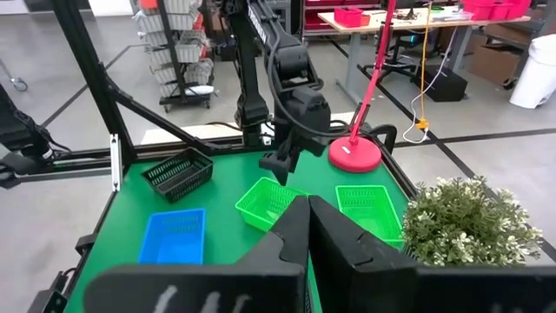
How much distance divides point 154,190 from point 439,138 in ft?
7.72

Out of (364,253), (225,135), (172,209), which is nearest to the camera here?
(364,253)

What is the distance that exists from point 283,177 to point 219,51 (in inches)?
149.78

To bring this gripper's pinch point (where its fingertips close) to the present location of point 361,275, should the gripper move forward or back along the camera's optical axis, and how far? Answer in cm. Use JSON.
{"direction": "back", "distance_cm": 5.5}

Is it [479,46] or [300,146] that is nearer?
[300,146]

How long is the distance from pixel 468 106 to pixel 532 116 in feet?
1.73

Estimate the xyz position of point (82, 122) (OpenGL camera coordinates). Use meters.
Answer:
(-1.925, 0.360, -2.743)

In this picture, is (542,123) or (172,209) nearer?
(172,209)

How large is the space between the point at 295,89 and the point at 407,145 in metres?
2.07

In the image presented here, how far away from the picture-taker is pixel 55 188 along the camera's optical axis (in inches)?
79.10

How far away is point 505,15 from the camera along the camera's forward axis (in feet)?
7.70

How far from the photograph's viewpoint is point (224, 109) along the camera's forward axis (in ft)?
9.35

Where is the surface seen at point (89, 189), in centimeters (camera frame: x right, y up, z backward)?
(-135.6, -21.3, -200.4)

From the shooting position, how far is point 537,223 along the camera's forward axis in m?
1.66

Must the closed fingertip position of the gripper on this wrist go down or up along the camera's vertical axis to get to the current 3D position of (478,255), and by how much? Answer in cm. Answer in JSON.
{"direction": "down", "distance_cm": 10.2}

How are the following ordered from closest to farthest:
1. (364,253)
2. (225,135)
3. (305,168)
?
(364,253) < (305,168) < (225,135)

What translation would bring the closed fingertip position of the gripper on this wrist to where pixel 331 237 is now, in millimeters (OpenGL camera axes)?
(3, -2, 37)

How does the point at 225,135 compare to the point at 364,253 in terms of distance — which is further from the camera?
the point at 225,135

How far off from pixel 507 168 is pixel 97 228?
250.9 centimetres

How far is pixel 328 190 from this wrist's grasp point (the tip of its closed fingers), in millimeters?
616

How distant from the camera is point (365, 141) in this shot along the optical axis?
0.83 meters

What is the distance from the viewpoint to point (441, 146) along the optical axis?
7.455ft

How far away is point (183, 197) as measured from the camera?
70.3 cm

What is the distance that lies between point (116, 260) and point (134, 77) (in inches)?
141.83

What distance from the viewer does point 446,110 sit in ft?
8.99

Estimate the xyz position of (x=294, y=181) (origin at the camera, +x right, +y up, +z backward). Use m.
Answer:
(0.041, -0.058, -0.744)

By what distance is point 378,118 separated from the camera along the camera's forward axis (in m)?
2.63
